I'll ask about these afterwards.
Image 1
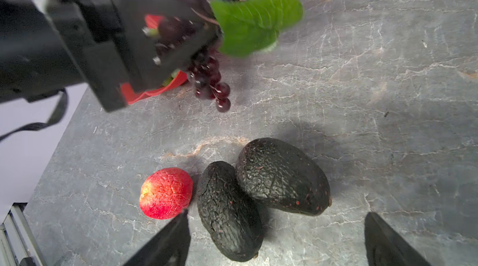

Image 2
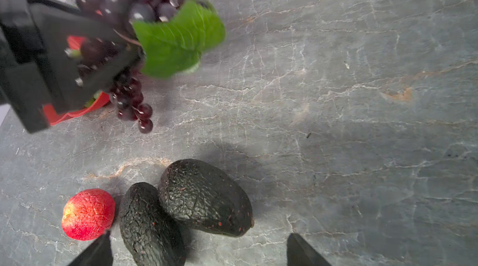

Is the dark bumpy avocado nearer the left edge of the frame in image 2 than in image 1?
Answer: Yes.
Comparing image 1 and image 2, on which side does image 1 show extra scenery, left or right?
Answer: Left.
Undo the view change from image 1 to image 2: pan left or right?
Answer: Left.
